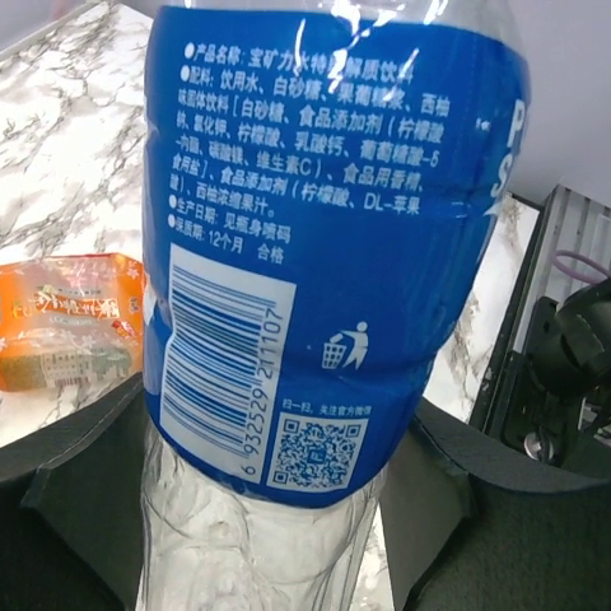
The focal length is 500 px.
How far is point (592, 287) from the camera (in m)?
0.43
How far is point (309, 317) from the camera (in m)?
0.08
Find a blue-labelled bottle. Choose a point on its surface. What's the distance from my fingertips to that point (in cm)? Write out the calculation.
Where the fingertips would meet: pixel (267, 375), depth ≈ 14.9 cm
Blue-labelled bottle: pixel (332, 147), depth ≈ 6.6 cm
Forward = object depth − fingertip depth = 6.6 − 14.9 = -8.3 cm
Right of the fingertips ≈ 1.2 cm
Down from the fingertips ≈ -4.0 cm
Distance = √(forward² + right² + down²) = √((-8.3)² + 1.2² + (-4.0)²) = 9.3 cm
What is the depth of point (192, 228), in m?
0.08
